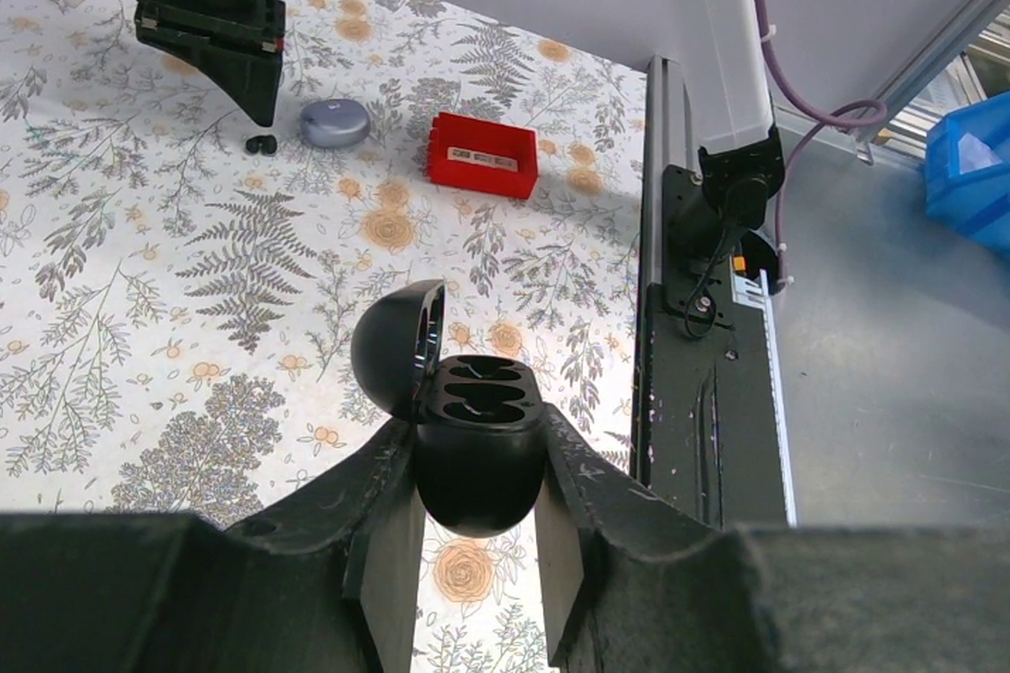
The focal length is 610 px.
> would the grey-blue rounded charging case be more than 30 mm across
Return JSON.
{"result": true}
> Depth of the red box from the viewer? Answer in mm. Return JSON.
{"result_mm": 603}
